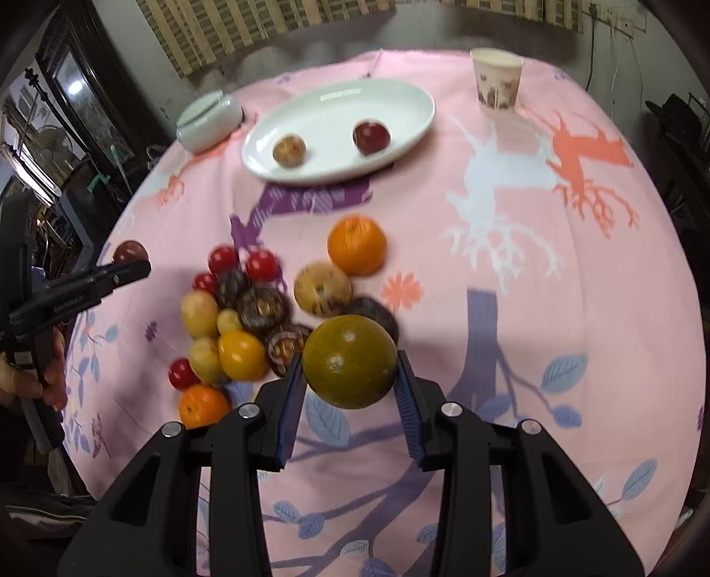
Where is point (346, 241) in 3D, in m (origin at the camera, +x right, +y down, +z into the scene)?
(-0.004, -0.036, 0.199)

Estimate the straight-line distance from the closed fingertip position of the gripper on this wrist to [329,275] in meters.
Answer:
0.082

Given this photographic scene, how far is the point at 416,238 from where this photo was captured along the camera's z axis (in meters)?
0.224

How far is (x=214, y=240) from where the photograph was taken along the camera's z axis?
290 mm

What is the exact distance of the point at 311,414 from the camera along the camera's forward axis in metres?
0.182

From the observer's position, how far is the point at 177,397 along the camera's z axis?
0.212 meters

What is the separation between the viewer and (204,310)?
209mm

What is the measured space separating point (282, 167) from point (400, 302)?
0.737 feet

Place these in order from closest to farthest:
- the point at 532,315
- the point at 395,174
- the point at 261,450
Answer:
the point at 261,450
the point at 532,315
the point at 395,174

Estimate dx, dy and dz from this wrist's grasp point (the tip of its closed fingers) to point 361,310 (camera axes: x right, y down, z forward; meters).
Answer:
(0.005, -0.022, 0.057)

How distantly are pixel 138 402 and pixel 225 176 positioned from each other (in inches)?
12.48

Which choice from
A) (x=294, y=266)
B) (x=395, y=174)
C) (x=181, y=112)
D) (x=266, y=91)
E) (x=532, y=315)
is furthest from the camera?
(x=181, y=112)

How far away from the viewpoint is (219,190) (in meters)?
0.328

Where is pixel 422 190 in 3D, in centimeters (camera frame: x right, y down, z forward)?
(6.8, -9.7, 24.5)

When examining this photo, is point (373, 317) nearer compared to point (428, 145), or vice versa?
point (373, 317)

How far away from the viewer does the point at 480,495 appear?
4.2 cm

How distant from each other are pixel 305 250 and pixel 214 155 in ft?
1.034

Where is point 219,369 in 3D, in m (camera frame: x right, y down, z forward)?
(-0.104, 0.062, 0.190)

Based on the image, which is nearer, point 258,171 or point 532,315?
point 532,315

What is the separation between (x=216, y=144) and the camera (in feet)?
1.374

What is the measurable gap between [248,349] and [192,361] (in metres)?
0.053

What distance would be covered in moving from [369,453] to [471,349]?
100 mm

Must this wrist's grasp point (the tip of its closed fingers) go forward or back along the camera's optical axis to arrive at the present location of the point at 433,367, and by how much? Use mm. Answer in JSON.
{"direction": "forward", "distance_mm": 48}

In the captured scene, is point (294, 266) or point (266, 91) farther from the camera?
point (266, 91)

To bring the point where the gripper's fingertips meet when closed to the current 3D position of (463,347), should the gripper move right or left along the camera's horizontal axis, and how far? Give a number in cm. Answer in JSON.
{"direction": "right", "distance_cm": 7.8}

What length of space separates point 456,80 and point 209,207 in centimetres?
42.6

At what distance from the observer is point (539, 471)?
44 mm
